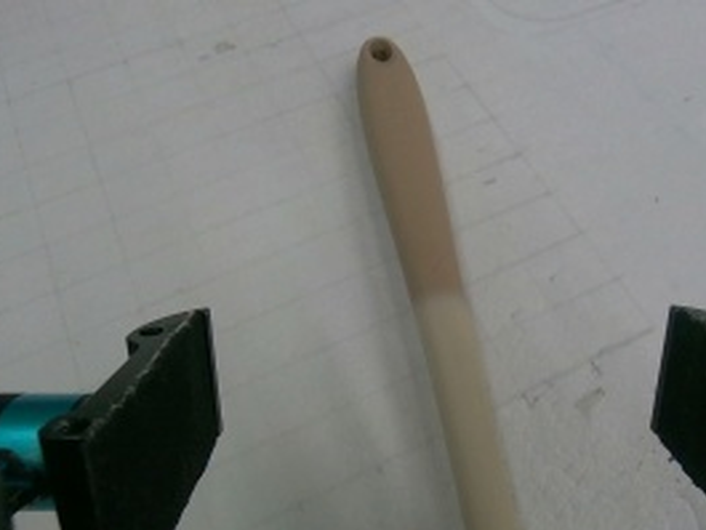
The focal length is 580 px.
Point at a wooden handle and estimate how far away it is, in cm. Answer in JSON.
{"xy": [392, 110], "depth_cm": 20.5}
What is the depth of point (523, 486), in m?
0.158
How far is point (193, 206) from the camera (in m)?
0.204
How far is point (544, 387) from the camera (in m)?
0.170
